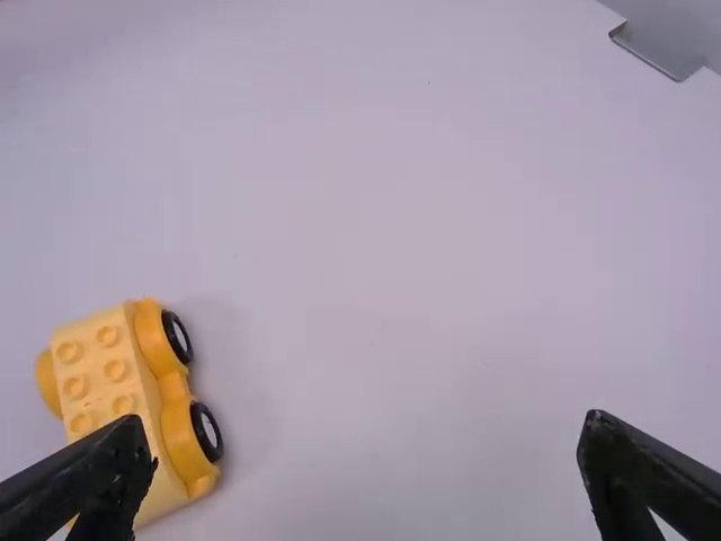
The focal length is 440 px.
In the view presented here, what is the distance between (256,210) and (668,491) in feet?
0.774

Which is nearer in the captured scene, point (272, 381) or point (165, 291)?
point (272, 381)

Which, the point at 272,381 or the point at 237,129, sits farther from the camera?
the point at 237,129

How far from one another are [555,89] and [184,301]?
283 mm

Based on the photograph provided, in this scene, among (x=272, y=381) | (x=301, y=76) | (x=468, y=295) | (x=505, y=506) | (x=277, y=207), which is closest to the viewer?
(x=505, y=506)

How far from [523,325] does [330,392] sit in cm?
10.6

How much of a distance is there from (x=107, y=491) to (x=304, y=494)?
13.2 cm

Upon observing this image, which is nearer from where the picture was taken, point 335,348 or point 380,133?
point 335,348

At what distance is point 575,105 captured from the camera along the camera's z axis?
0.990 ft

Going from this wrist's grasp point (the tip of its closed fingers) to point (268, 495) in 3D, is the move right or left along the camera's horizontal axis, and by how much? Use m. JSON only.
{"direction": "left", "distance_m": 0.042}

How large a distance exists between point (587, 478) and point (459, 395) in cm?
12.6

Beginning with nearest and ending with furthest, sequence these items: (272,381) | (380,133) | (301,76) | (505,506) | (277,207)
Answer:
1. (505,506)
2. (272,381)
3. (277,207)
4. (380,133)
5. (301,76)

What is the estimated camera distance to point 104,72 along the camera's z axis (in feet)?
1.031

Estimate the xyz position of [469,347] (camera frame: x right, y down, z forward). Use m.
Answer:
(0.055, 0.037, 0.227)

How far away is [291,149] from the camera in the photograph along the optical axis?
11.15 inches

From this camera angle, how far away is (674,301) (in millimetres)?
238

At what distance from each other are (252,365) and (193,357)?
1.22 inches

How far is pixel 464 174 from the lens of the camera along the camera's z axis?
0.275 metres

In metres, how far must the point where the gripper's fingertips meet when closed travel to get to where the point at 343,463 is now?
0.120

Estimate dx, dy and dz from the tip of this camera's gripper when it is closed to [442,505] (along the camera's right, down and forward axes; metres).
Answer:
(0.035, 0.067, 0.100)

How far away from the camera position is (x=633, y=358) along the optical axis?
8.82 inches

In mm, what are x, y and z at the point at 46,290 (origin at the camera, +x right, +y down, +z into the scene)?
(-173, 8, 240)

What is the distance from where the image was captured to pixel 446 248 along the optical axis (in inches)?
9.92

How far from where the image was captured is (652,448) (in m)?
0.073

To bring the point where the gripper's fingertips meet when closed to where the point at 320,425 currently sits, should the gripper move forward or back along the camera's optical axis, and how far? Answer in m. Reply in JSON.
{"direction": "forward", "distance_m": 0.115}

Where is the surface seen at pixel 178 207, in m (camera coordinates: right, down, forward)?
(-0.110, -0.041, 0.264)

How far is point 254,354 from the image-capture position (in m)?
0.225
